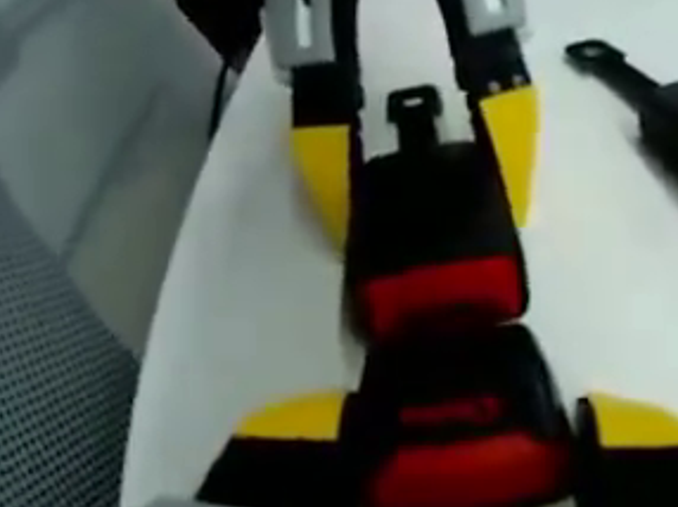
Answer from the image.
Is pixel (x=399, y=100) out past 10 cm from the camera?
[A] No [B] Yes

[B] Yes

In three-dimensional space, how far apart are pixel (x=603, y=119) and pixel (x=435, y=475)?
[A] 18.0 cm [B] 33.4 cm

[A] 18.0 cm

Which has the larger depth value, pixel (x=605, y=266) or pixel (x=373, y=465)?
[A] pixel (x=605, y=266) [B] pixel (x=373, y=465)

[A] pixel (x=605, y=266)

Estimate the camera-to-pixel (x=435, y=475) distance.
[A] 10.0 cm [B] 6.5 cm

[A] 10.0 cm

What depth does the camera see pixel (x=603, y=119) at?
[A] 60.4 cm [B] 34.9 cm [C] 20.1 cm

[C] 20.1 cm

